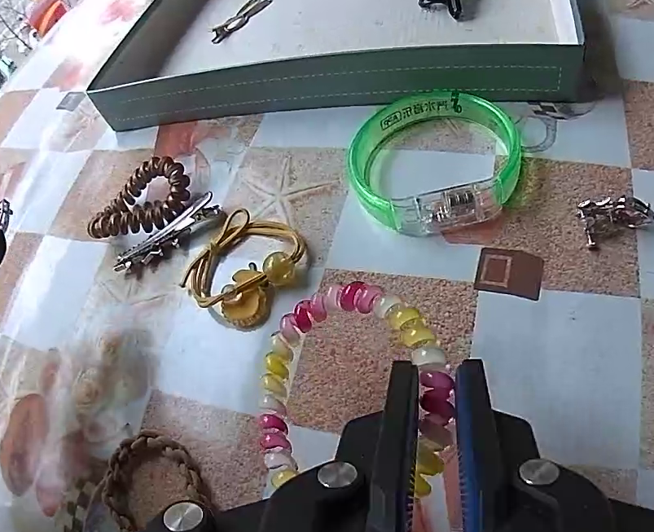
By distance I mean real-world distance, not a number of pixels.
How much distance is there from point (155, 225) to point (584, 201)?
0.667 feet

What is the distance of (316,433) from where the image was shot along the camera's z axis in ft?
0.570

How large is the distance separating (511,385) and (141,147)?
248mm

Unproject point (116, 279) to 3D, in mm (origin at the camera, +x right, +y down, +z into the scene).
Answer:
(-108, 7, 240)

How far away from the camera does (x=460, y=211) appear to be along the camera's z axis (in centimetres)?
19.1

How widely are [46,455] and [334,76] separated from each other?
23.3 centimetres

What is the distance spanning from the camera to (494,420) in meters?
0.087

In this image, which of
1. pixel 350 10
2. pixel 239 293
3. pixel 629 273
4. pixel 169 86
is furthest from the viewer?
pixel 350 10

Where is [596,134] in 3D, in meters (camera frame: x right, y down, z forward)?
(0.124, -0.062, 0.205)

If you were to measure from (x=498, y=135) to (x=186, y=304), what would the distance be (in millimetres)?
163

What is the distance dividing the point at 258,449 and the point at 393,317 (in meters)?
0.080

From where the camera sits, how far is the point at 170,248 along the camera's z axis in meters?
0.239

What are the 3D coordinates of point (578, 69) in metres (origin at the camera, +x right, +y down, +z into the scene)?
(0.114, -0.093, 0.199)

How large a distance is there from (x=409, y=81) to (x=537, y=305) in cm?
12.7

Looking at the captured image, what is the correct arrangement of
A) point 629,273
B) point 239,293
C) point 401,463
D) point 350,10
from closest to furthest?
point 401,463 → point 629,273 → point 239,293 → point 350,10

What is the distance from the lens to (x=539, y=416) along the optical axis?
15.3 cm

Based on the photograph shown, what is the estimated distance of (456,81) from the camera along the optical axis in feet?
0.735

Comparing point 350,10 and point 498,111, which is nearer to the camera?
point 498,111

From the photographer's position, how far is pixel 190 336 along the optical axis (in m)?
0.210

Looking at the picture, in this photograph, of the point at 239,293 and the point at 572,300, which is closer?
the point at 572,300

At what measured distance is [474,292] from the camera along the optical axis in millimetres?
184

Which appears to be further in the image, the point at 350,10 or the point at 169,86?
the point at 350,10

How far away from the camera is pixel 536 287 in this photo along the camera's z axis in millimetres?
177
